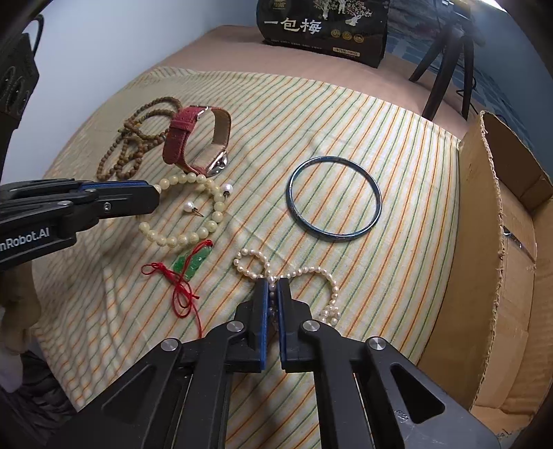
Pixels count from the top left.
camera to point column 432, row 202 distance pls 135 mm
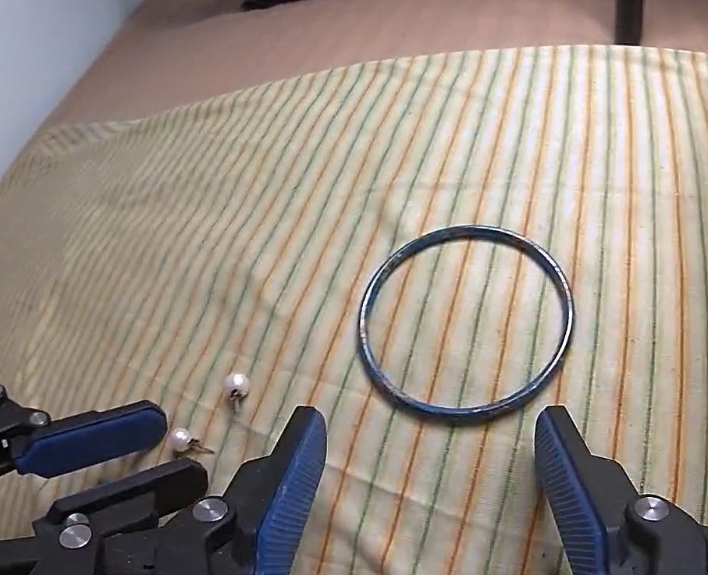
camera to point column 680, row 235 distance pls 136 mm
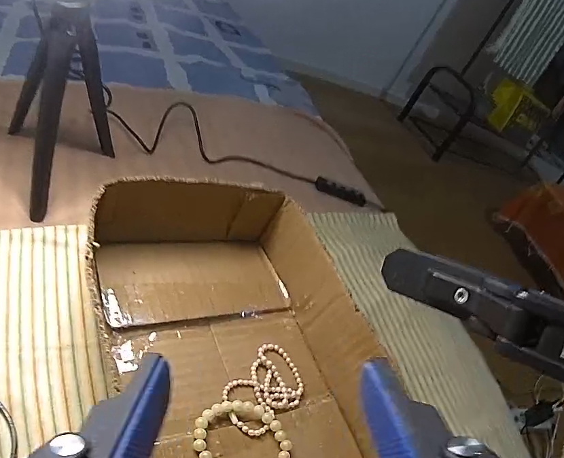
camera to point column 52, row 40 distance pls 262 mm
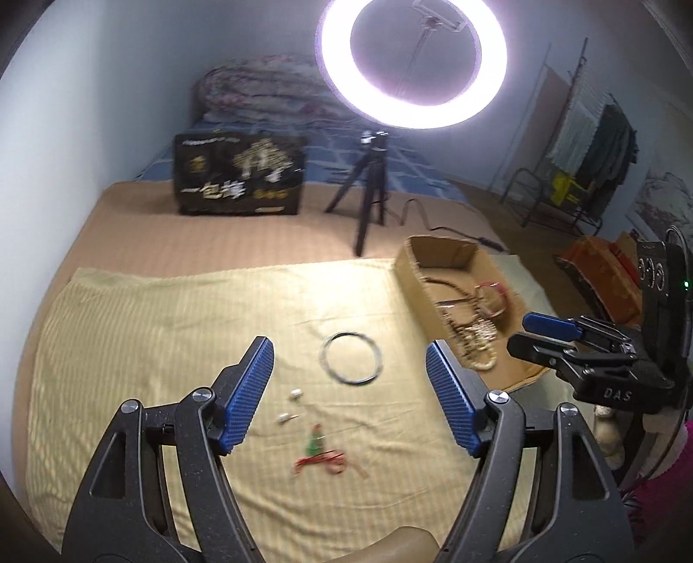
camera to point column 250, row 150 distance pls 380 mm
